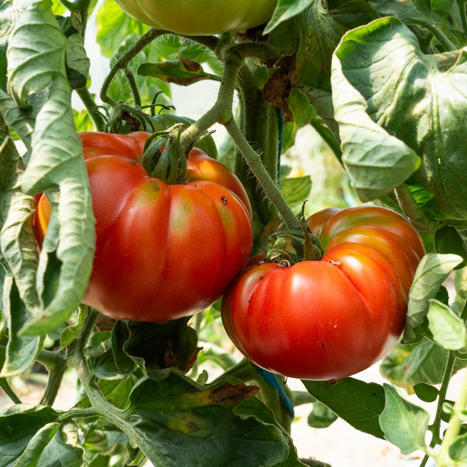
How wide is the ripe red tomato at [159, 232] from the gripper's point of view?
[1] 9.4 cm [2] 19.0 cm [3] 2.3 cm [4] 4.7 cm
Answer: 1
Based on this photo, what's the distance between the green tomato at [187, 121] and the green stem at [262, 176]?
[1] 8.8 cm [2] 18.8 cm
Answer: 1
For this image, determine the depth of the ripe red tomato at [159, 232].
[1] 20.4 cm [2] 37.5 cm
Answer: 2
